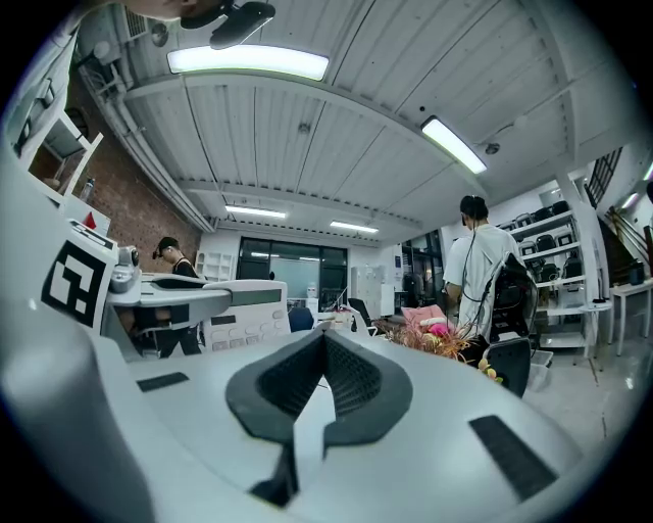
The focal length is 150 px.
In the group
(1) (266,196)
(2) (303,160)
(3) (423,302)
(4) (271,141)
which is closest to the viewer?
(4) (271,141)

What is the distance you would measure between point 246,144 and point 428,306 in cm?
337.2

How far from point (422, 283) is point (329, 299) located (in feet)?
10.494

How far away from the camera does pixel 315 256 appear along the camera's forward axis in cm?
458.6

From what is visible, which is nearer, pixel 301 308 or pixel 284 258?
pixel 301 308

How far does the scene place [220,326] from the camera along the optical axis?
0.146m

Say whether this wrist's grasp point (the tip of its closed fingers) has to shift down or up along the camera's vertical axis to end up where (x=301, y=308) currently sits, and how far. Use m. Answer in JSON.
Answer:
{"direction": "down", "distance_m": 0.770}

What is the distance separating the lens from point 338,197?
2.870m

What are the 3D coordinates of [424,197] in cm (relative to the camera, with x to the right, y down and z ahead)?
(190.7, -111.8, 257.2)

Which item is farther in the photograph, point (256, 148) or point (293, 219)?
point (293, 219)

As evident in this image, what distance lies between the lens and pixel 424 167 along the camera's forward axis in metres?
1.863

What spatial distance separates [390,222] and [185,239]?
4.808m

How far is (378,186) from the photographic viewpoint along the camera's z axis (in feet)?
8.059

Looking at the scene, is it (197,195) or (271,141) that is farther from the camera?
(197,195)

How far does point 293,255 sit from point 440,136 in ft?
13.392

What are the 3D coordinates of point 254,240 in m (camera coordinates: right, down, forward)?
(-2.021, -0.428, 4.126)

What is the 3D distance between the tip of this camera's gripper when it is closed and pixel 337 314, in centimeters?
432.1

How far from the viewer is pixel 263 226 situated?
13.577 ft

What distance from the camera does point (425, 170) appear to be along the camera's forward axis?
1.920 metres

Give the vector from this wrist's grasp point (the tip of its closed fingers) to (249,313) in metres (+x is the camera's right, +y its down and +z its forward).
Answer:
(-0.085, 0.016, 0.061)

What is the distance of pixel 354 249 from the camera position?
4.673 m

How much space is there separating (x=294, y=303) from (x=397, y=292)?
10.578 ft

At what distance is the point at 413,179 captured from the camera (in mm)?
2157

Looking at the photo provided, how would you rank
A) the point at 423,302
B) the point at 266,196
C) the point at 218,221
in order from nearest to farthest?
the point at 266,196 < the point at 218,221 < the point at 423,302

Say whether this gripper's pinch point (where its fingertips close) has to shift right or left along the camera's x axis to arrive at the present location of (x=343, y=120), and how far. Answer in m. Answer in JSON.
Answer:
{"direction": "right", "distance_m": 0.198}

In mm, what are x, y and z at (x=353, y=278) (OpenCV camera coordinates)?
(814, 669, 4475)

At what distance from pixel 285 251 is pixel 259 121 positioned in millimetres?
3349
